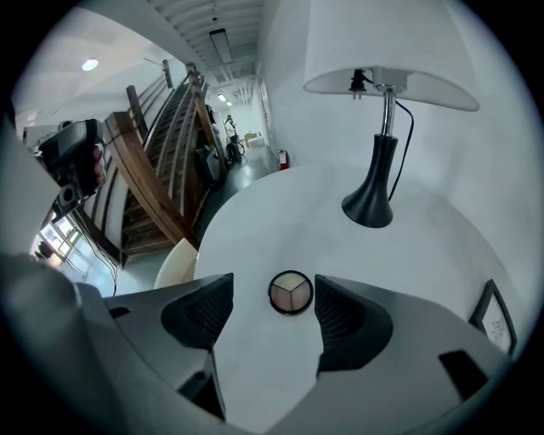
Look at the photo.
The Euclidean distance from the compact @ (290, 293) to pixel (240, 267) measures 0.08 meters.
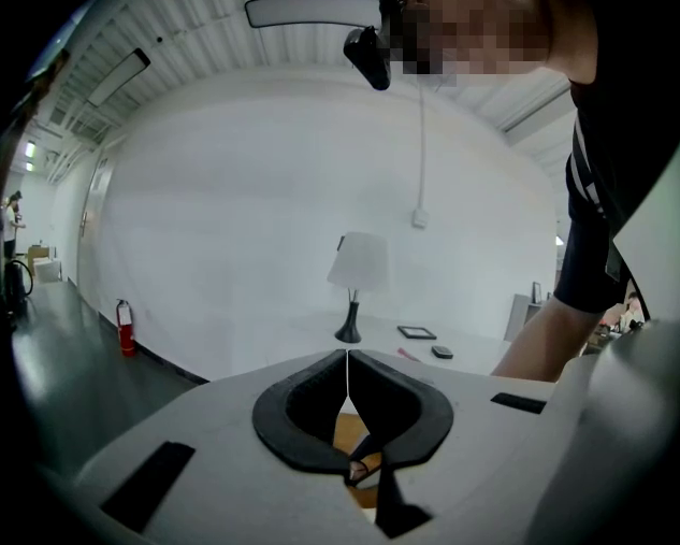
The Euclidean distance from pixel (349, 261) to pixel (305, 252) measures 0.40 meters.
